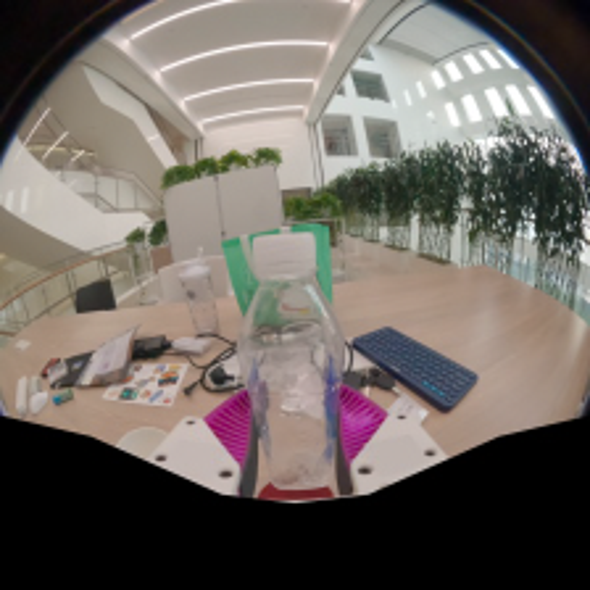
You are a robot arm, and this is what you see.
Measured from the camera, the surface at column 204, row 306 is 57 cm away.
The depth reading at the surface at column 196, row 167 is 256 cm.
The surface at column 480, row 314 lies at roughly 52 cm from the camera.
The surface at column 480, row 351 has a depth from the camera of 37 cm.
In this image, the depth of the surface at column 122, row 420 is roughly 28 cm.
